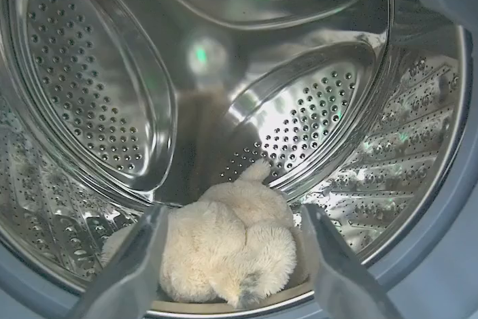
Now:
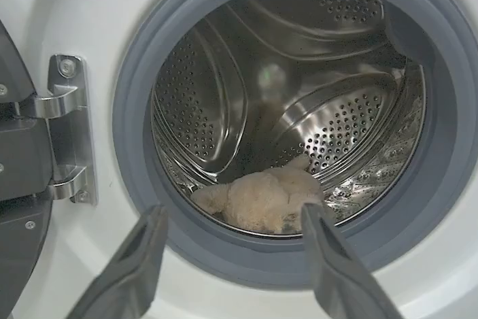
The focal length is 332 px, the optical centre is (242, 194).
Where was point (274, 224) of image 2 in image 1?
[227, 290]
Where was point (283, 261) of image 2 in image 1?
out of view
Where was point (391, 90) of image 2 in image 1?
[368, 64]
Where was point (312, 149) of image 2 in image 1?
[272, 149]
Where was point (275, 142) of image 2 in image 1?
[224, 143]
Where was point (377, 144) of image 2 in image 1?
[354, 135]
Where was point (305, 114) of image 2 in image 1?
[259, 104]
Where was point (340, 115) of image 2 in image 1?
[305, 102]
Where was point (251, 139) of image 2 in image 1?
[191, 142]
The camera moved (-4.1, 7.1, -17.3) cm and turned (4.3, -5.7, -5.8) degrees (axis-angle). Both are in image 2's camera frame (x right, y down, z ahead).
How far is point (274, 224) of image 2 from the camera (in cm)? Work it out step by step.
Same point in image 1: (227, 290)
Lens distortion: small
With the camera's turn undone = (227, 290) rotated by (-4.3, 5.7, 5.8) degrees = (249, 317)
Disparity in y = 317 - 224 = 93 px
Pixels from centre = 317 - 194 = 123 px
Depth = (focal length * move down - pixels from centre * move ahead) / disparity = (332 * 7.1 - 123 * (-17.3)) / 93 = (2357.2 - (-2127.9)) / 93 = 4485.1 / 93 = 48.2 cm
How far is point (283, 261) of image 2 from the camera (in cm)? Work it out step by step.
Same point in image 1: out of view, so can't triangulate
Depth by eye ≈ 40.4 cm
